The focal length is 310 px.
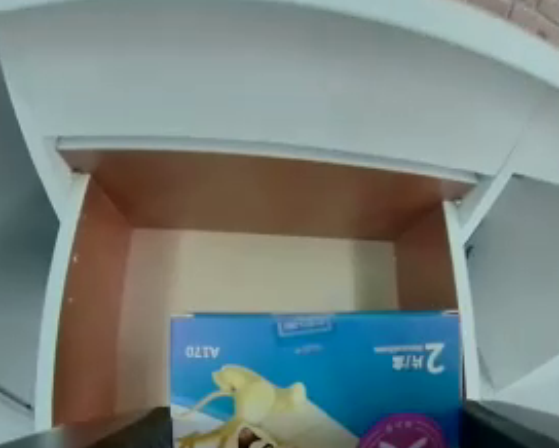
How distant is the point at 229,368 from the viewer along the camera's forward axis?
0.242ft

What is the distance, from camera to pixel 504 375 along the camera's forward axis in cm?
62.4

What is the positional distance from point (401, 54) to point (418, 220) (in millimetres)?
165

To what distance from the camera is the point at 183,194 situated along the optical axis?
0.771 feet

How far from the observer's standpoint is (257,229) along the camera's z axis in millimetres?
294

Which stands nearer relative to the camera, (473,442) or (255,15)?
(473,442)

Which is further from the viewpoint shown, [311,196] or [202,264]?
[202,264]

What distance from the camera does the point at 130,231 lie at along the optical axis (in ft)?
0.94

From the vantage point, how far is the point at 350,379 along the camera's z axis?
0.07 meters

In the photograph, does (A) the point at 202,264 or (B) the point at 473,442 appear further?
(A) the point at 202,264

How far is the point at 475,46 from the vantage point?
79mm

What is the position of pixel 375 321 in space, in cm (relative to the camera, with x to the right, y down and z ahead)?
(2.4, 2.5, 7.5)

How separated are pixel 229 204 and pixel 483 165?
0.622 feet

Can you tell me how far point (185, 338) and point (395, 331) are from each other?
5.5cm

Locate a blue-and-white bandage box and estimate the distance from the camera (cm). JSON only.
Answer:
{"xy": [321, 430], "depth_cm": 6.8}

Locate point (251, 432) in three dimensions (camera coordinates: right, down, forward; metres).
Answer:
(-0.008, 0.053, 0.070)

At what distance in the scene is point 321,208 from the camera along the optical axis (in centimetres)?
25.0

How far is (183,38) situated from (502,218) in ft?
2.88
